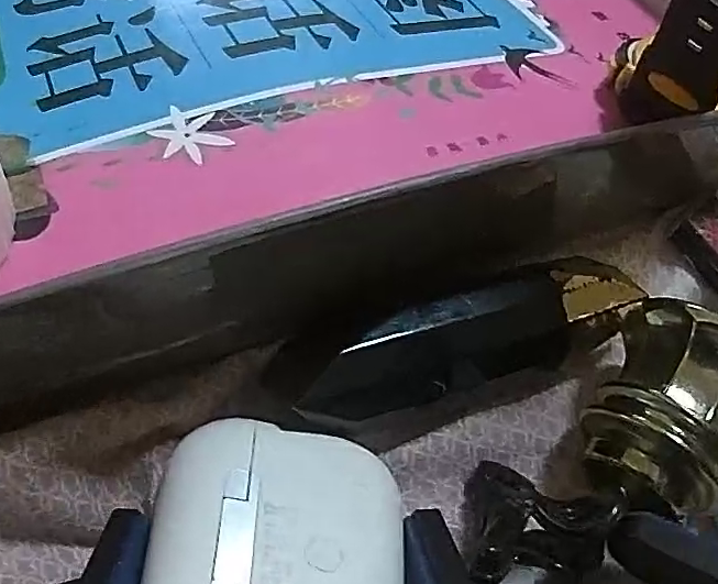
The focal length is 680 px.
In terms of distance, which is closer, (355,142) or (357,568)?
(357,568)

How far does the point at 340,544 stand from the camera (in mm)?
101

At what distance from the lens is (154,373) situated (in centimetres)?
11.7

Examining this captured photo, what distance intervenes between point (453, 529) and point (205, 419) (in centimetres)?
5.1

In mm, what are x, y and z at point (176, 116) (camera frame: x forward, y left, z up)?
(153, 42, 42)

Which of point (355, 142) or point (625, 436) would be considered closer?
point (625, 436)

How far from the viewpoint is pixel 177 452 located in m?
0.11

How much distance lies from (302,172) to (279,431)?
60 millimetres

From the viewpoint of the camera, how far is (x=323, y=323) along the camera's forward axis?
0.13 m

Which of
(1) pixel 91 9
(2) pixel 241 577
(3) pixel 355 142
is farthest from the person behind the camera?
(1) pixel 91 9

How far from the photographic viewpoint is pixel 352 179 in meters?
0.15

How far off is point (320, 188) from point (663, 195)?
0.09 m

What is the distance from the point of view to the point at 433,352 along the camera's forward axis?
0.418ft

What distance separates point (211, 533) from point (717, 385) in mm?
95

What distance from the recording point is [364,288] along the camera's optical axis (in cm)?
12.7

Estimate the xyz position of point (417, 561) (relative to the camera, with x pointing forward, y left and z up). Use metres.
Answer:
(0.101, -0.010, -0.042)

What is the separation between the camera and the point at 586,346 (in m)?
0.14
